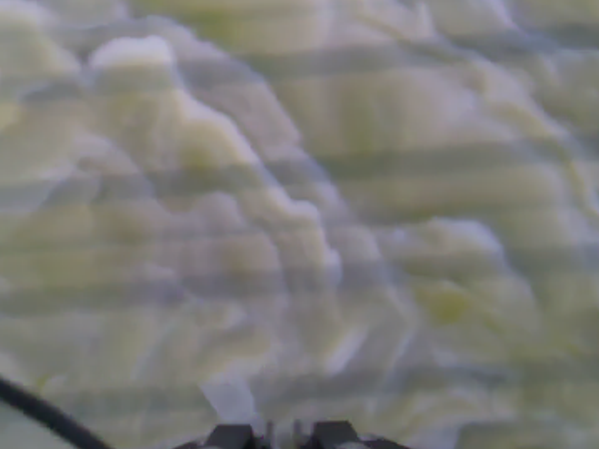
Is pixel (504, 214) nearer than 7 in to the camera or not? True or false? false
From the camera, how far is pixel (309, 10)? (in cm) 28.1 cm
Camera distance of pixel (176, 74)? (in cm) 28.1 cm
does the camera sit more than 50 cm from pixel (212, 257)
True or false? false
